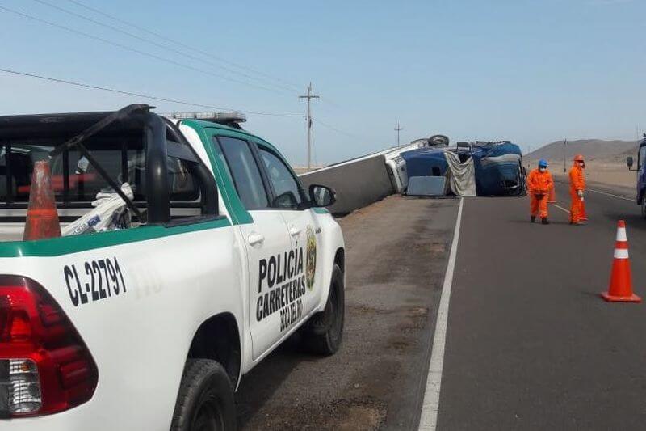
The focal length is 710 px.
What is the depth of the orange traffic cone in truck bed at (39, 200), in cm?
319.5
